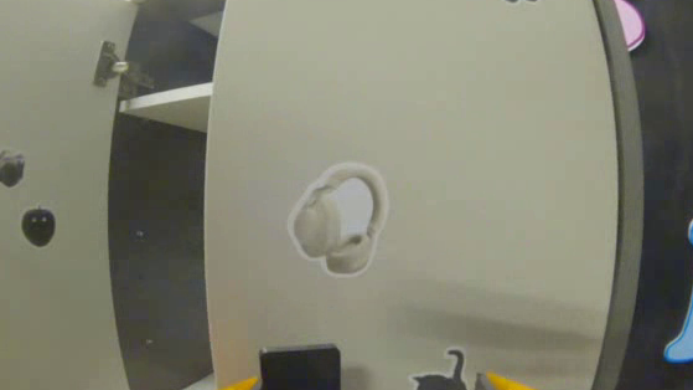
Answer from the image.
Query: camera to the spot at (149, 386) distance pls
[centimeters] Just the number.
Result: 43.9
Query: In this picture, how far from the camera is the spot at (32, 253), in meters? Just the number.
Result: 0.298
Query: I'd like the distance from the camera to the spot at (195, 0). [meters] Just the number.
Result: 0.431
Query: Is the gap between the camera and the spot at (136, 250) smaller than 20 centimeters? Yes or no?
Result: no
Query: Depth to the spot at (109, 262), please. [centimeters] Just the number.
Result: 40.5
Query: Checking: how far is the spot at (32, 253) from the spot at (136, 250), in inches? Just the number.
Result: 6.4
